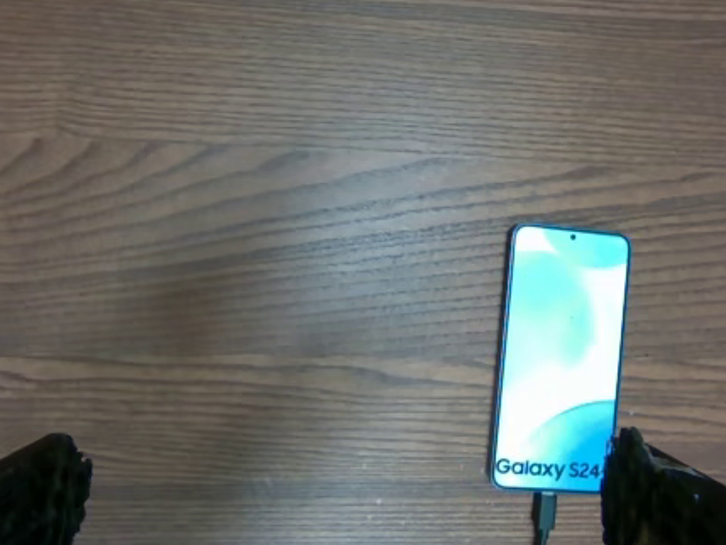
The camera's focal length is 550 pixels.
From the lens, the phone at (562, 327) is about 33.0 cm away.
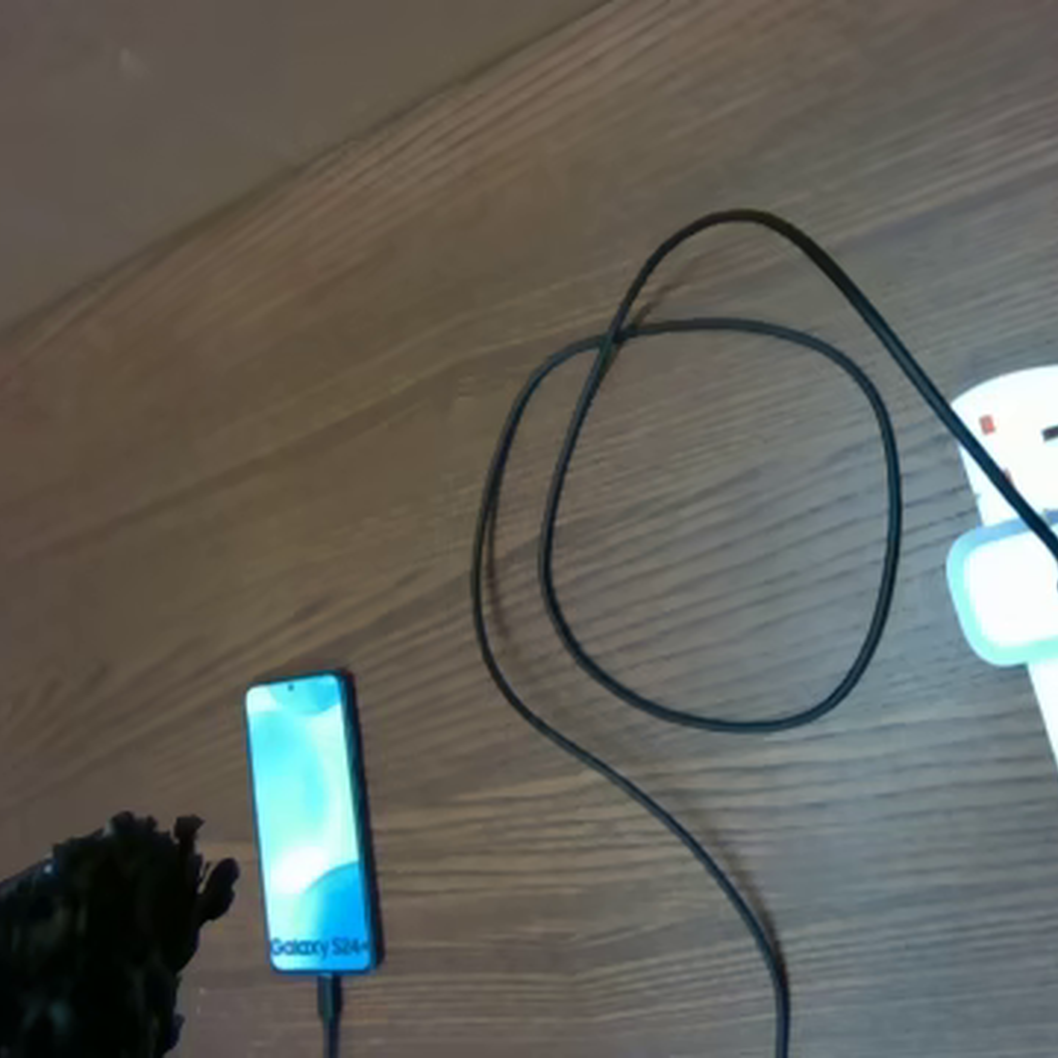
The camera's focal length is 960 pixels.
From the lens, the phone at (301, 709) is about 52.9 cm away.
